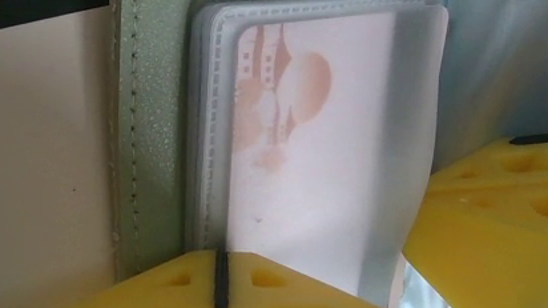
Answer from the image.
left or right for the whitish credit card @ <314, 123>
right
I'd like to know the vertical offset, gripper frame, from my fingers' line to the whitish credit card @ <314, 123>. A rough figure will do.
2 centimeters up
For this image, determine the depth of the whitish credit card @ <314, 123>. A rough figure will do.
10 centimeters
